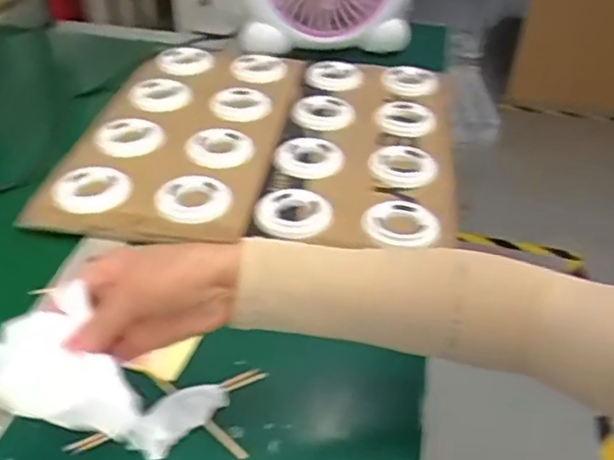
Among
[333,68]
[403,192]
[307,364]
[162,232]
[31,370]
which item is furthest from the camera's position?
[333,68]

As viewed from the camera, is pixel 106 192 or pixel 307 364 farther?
pixel 106 192

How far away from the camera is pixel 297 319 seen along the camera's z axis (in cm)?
42.6

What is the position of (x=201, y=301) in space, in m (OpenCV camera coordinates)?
(-0.065, 0.044, 0.403)

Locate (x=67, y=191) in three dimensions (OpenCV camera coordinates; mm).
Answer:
(-252, -41, 688)

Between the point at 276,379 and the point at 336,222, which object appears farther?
the point at 336,222

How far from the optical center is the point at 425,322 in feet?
1.399

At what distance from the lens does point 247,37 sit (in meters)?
1.088

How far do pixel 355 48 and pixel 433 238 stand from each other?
1.794 ft

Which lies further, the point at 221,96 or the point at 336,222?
the point at 221,96

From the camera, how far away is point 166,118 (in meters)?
0.846

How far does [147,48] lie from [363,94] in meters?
0.537

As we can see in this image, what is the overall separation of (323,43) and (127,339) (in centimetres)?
78.8

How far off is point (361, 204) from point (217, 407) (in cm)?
29.6

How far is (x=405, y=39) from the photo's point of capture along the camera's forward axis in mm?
1213

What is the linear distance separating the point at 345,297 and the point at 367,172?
1.130 feet

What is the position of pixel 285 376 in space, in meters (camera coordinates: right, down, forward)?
(-0.017, 0.116, 0.519)

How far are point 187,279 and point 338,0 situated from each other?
821 mm

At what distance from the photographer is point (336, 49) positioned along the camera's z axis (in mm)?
1099

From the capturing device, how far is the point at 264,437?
18.62 inches

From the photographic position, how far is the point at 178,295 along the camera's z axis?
0.396 m

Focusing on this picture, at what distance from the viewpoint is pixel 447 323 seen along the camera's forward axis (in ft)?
1.393

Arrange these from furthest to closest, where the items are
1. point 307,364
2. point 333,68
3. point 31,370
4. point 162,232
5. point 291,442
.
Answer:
point 333,68, point 162,232, point 307,364, point 291,442, point 31,370
